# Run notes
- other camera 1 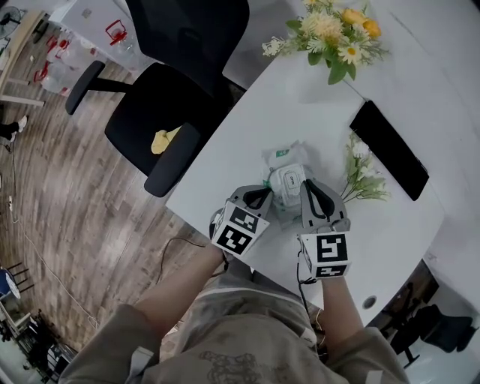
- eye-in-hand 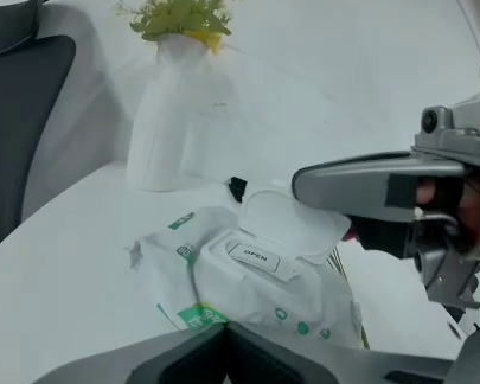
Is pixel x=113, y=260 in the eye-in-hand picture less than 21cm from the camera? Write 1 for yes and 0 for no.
1
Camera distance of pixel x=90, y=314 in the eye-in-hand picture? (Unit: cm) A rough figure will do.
Approximately 8cm.
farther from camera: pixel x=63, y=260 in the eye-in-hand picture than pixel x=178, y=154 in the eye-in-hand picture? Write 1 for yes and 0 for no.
0
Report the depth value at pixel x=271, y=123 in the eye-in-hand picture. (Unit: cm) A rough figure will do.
Approximately 44cm.
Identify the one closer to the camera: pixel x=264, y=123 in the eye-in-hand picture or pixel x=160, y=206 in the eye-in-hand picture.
Pixel x=160, y=206 in the eye-in-hand picture.
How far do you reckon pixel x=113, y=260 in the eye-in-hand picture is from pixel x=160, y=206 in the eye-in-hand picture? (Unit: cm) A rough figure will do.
Approximately 12cm.
